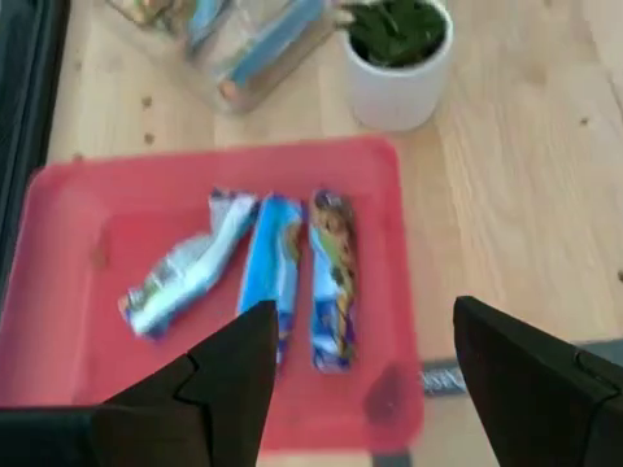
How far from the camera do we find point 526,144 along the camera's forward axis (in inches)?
12.78

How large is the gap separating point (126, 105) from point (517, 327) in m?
0.397

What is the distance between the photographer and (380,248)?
12.33 inches

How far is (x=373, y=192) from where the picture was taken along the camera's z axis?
326 mm

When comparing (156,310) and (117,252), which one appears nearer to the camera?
(156,310)

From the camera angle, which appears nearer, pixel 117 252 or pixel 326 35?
pixel 117 252

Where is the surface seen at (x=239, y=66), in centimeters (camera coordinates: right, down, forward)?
(-5.8, -13.5, 34.4)

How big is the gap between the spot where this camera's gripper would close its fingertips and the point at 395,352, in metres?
0.194

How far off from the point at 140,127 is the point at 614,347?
1.335 feet

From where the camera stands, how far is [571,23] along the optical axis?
13.98 inches

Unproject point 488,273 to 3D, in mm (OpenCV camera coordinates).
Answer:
(127, 28, 296)

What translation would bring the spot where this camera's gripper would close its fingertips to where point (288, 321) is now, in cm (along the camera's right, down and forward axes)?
(-2.9, 4.1, 18.5)

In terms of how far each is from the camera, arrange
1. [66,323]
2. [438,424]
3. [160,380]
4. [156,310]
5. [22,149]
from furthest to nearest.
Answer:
[22,149] > [66,323] > [156,310] > [438,424] > [160,380]

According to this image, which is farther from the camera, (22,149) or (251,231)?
(22,149)

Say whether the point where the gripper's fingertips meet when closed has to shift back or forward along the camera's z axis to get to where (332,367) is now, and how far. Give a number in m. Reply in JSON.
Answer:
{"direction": "forward", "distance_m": 0.153}

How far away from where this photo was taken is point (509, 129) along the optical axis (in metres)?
0.331

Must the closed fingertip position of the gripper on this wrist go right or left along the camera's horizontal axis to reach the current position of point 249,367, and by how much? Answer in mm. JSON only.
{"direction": "left", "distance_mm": 25}

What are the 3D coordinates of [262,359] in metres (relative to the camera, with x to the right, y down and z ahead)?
(-0.010, 0.026, 0.087)

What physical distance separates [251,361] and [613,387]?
2.32 inches

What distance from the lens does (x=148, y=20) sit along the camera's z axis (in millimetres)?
411

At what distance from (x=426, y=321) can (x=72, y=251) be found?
27.5 cm

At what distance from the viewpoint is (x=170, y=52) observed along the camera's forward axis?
40.4cm

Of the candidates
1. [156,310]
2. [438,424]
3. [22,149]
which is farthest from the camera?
[22,149]

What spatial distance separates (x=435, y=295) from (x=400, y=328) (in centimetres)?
3.5

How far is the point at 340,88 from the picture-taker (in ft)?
1.198

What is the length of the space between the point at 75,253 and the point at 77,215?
3.0 centimetres

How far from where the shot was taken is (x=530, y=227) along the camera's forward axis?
302 millimetres
